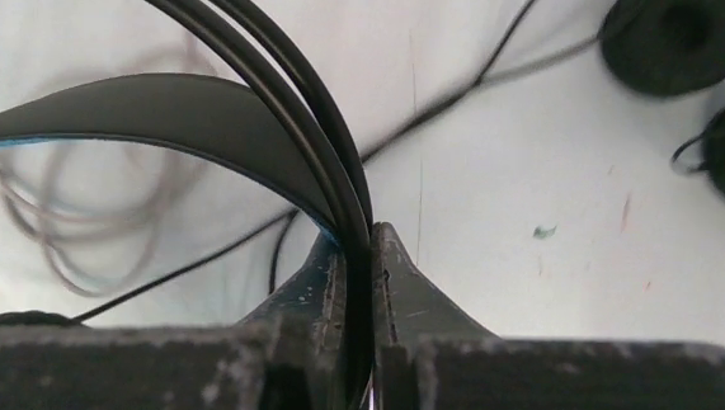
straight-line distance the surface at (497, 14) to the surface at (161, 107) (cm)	23.7
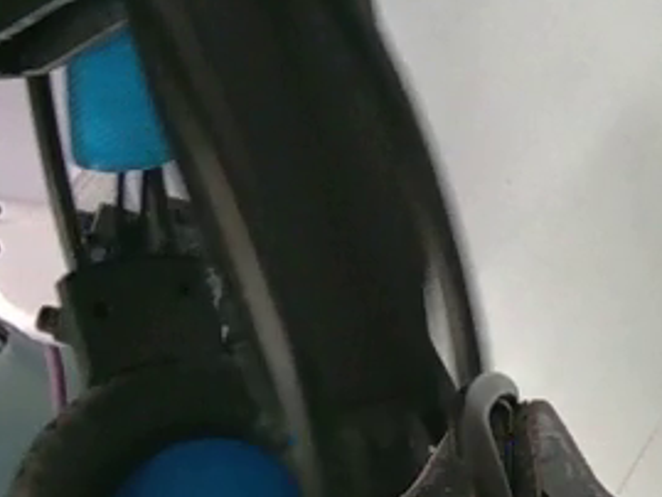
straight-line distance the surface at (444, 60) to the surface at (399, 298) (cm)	45.4
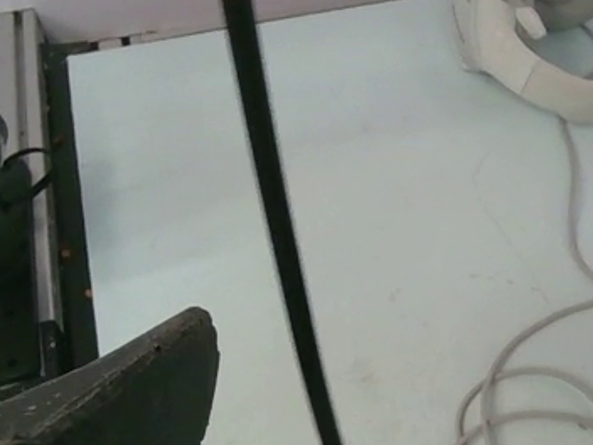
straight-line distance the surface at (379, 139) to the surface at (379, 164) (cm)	2.9
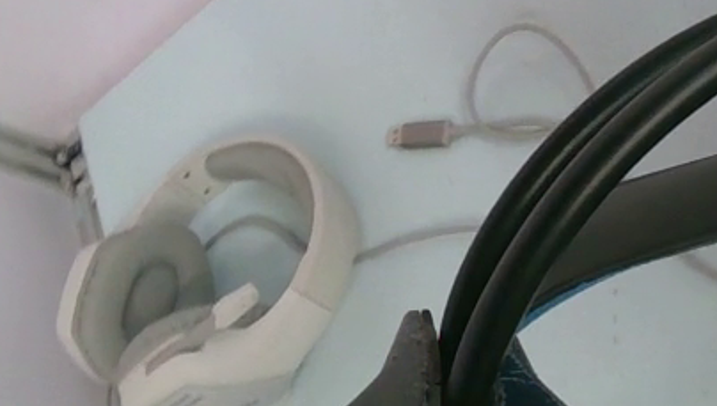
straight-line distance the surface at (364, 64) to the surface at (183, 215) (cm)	17.5
